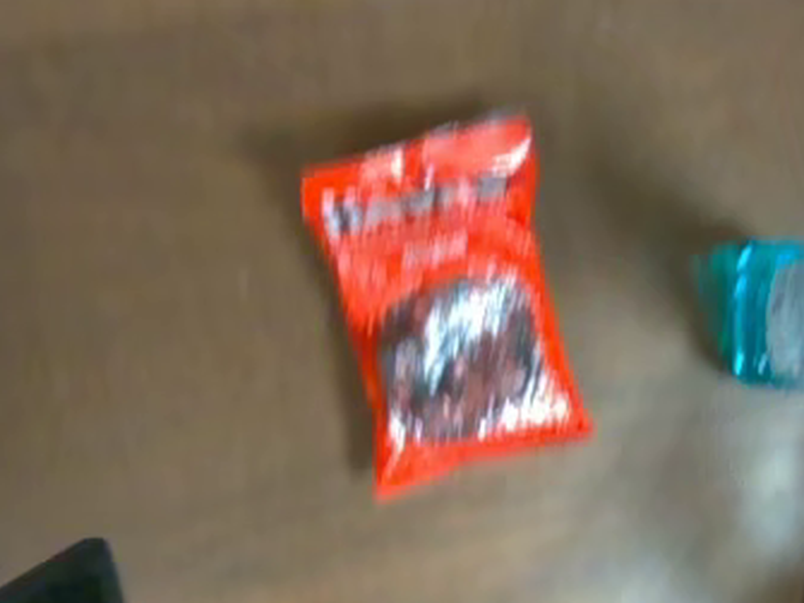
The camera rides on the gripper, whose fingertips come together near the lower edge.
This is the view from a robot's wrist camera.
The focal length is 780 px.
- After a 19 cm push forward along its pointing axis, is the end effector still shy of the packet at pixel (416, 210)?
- yes
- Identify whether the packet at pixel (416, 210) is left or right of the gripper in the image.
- left
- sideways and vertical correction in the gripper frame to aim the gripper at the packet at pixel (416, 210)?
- 2.5 cm to the left, 4.7 cm down
